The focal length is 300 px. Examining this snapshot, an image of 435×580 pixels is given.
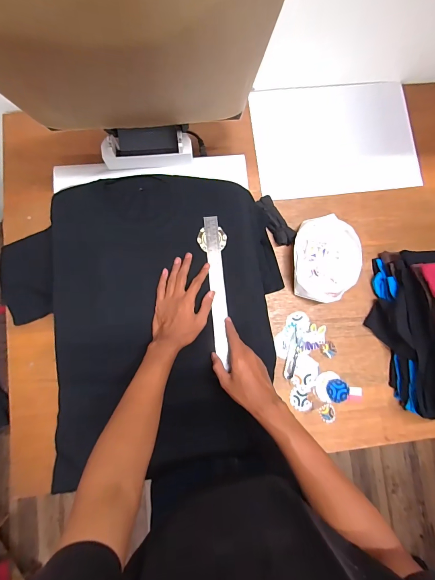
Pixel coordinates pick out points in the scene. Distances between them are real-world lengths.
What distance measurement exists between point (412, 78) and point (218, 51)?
700 mm

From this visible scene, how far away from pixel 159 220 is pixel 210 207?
0.119 meters

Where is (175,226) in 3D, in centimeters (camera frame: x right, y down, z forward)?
(-9.6, -14.4, 67.9)

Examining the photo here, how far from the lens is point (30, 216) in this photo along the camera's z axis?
28.43 inches

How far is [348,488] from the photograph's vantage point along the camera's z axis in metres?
0.420

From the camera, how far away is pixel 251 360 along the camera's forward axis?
1.739 feet

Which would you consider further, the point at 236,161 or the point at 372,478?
the point at 372,478

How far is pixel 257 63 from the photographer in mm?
455

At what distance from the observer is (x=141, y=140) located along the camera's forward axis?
2.166 ft

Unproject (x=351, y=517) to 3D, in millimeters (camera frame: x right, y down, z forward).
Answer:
(178, 301, 395)

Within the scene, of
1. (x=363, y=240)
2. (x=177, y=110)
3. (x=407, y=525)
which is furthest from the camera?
(x=407, y=525)

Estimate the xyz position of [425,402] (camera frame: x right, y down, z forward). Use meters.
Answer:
(0.441, 0.237, 0.633)

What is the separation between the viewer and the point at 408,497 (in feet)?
4.806

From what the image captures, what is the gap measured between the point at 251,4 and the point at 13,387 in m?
0.791

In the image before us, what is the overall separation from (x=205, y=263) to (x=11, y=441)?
1.917ft

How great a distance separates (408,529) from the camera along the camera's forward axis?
1.429m

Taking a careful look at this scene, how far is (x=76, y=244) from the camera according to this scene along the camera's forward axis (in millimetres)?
618

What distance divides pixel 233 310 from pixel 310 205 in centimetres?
35.6

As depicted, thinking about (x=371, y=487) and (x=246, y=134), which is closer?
(x=246, y=134)

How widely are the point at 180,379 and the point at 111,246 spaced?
34.9 centimetres

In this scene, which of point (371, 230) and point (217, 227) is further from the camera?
point (371, 230)

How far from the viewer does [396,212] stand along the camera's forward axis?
0.765 meters

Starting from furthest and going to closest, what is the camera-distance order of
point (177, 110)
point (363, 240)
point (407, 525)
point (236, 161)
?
point (407, 525) → point (363, 240) → point (236, 161) → point (177, 110)
